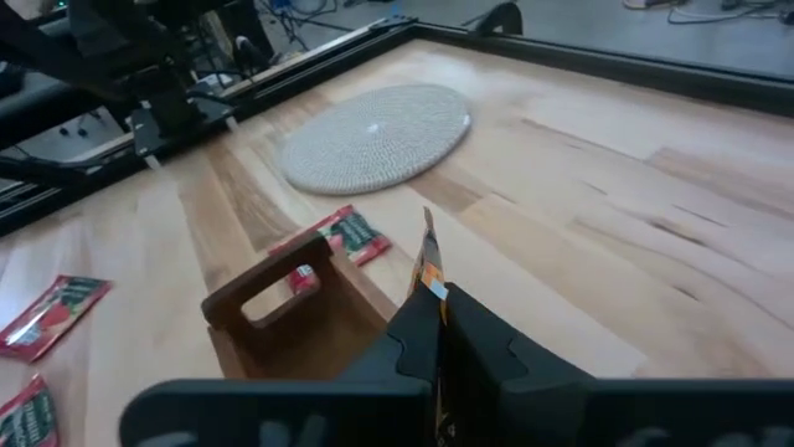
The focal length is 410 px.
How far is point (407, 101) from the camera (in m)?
0.439
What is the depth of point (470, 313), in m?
0.085
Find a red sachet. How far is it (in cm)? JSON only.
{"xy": [47, 318], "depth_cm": 31.8}
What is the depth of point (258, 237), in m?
0.332
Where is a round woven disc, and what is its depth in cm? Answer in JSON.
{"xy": [385, 134], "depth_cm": 39.6}
